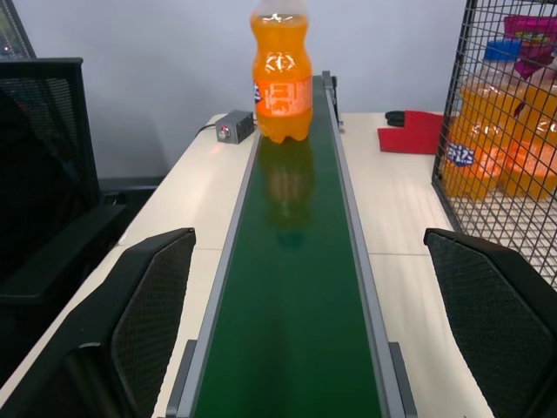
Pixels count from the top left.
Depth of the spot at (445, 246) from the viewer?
9 centimetres.
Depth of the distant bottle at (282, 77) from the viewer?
35 centimetres.
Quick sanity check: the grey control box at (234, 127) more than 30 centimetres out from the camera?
Yes.
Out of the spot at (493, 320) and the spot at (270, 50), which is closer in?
The spot at (493, 320).
